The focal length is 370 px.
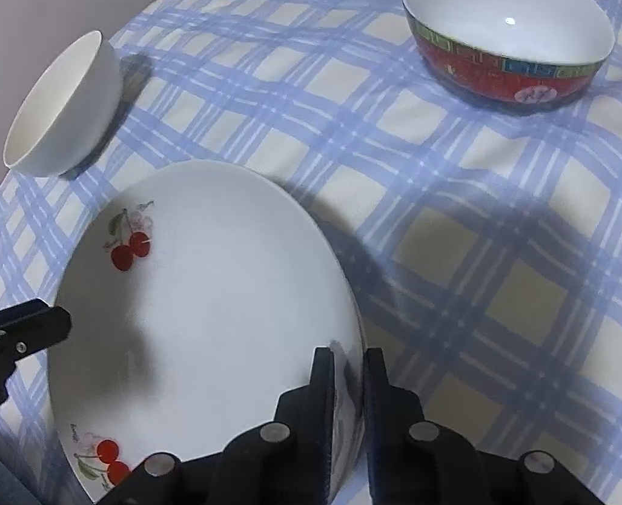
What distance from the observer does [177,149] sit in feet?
0.763

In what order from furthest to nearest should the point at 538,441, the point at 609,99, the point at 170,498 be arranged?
the point at 609,99
the point at 538,441
the point at 170,498

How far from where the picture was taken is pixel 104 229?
181 mm

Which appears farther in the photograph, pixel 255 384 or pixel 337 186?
pixel 337 186

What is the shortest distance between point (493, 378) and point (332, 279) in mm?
78

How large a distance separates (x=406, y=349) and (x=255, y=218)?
0.083m

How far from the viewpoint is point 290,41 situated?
9.13 inches

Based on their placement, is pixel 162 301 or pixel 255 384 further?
pixel 162 301

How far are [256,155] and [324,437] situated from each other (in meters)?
0.162

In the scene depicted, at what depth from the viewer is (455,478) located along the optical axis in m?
0.058

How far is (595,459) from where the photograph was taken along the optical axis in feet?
0.337

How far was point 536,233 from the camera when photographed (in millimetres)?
142

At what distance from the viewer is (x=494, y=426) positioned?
0.125 meters

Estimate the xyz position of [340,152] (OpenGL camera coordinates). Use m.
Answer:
(0.014, 0.052, -0.188)

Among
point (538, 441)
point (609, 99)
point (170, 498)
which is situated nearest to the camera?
point (170, 498)

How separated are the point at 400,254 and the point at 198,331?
9.9cm

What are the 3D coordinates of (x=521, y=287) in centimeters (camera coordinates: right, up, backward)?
(8.8, -1.4, -13.9)

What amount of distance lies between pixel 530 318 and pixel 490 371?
28 millimetres

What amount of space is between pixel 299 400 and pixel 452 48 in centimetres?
14.8

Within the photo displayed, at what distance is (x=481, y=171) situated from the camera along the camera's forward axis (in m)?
0.159

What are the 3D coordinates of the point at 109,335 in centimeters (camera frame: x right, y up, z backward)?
(-11.3, -4.4, -18.3)

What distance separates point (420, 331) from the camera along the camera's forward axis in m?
0.148

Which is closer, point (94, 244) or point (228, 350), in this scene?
point (228, 350)
